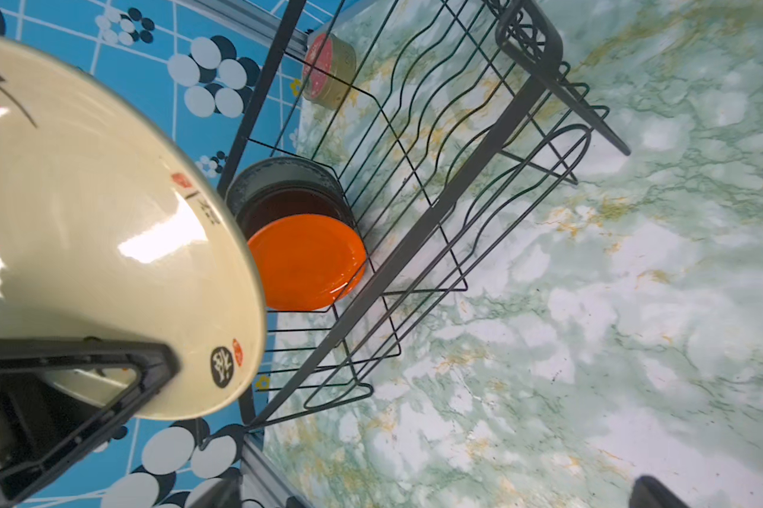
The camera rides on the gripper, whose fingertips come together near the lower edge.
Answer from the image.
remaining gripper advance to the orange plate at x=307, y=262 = 39.9 centimetres.
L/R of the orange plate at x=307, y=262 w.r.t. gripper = Left.
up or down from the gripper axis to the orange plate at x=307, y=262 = Down.
